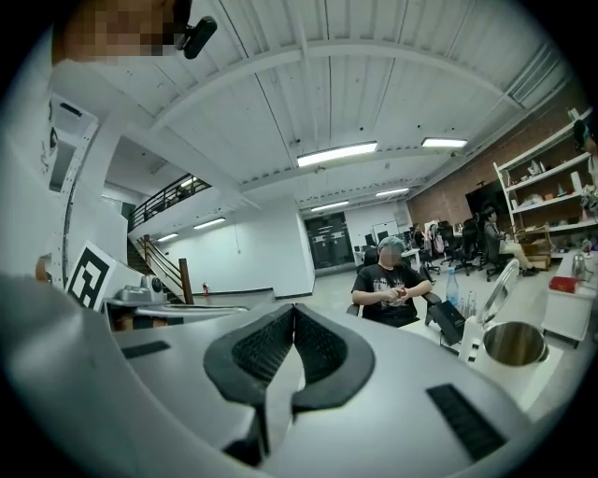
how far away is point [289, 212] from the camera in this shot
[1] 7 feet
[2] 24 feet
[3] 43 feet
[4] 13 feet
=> 4
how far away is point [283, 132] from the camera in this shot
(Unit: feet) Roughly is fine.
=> 6 feet
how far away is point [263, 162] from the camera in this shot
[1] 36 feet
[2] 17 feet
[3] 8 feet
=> 3
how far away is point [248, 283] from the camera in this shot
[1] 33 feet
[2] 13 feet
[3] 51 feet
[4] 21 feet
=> 2
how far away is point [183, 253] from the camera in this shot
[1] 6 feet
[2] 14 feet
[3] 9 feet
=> 2
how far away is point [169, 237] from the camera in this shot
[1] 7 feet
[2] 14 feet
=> 2
